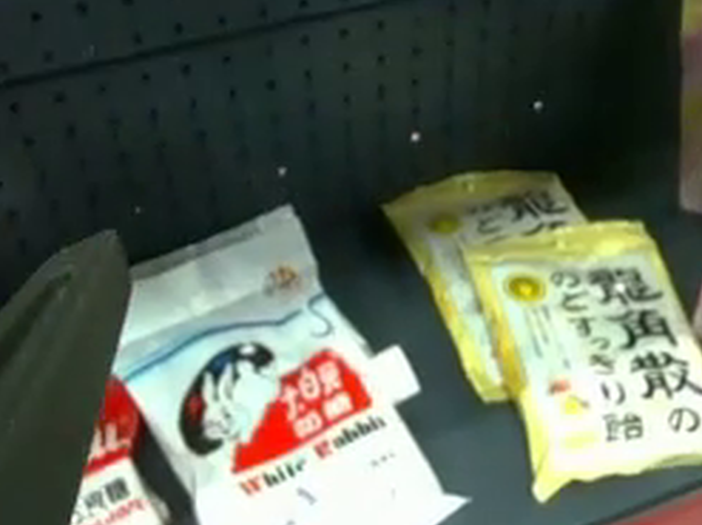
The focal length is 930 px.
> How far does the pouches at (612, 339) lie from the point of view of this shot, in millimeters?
560 millimetres.
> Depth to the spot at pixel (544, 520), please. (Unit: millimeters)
505 millimetres.
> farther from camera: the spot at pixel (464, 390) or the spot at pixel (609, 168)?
The spot at pixel (609, 168).
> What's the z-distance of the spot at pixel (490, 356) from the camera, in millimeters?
571 millimetres.
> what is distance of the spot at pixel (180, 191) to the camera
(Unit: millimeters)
613 millimetres.
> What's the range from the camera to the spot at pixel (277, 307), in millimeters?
556 millimetres.
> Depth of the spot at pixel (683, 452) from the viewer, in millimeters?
516 millimetres.
